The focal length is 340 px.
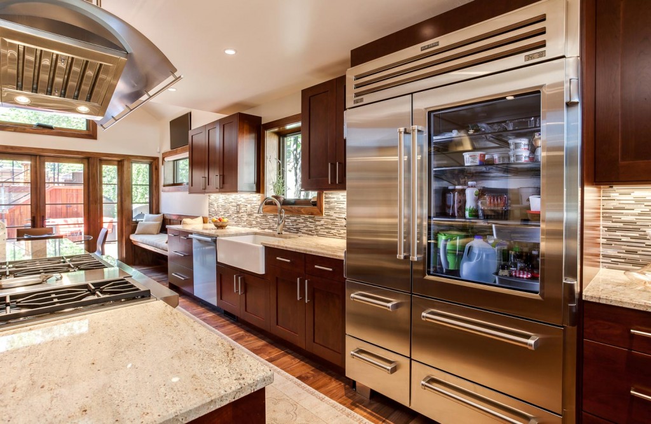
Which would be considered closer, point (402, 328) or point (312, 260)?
point (402, 328)

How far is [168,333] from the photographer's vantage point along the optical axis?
99cm

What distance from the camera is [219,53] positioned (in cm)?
271

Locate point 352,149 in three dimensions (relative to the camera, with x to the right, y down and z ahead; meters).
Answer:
(0.18, -0.41, 2.23)

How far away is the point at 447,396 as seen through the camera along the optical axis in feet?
5.82

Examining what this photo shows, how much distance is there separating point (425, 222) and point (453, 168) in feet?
1.12

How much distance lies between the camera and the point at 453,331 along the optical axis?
1.77 m

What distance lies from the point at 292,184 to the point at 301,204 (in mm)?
319

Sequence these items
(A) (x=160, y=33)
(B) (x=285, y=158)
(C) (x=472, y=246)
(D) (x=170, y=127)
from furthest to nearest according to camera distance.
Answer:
(D) (x=170, y=127) → (B) (x=285, y=158) → (A) (x=160, y=33) → (C) (x=472, y=246)

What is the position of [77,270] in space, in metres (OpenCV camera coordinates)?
(-1.26, 0.30, 1.72)

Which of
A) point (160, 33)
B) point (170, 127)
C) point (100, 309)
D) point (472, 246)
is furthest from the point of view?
point (170, 127)

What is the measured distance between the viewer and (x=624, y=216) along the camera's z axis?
5.92 feet

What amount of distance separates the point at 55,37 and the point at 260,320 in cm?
258

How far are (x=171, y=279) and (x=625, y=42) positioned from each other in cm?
509

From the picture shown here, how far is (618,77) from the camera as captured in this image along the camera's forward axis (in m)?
1.54

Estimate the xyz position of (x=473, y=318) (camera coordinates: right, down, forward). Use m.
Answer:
(0.74, 0.54, 1.70)

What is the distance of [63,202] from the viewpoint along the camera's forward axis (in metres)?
5.95

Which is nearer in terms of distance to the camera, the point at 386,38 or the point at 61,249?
the point at 386,38

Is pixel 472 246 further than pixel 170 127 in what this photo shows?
No

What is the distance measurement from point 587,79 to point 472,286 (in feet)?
3.55

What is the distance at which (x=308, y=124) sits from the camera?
3010mm

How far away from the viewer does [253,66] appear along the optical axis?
9.75 feet

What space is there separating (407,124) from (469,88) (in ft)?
1.20
